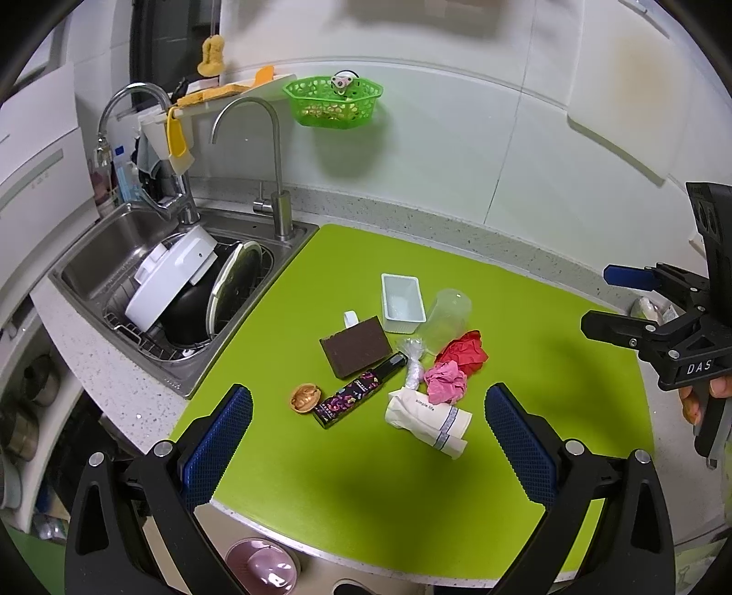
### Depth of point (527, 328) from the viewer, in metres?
0.403

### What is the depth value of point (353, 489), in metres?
0.236

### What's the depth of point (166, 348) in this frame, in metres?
0.331

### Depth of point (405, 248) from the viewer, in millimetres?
510

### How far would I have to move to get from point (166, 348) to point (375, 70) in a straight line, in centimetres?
54.9

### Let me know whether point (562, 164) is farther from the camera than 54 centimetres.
No

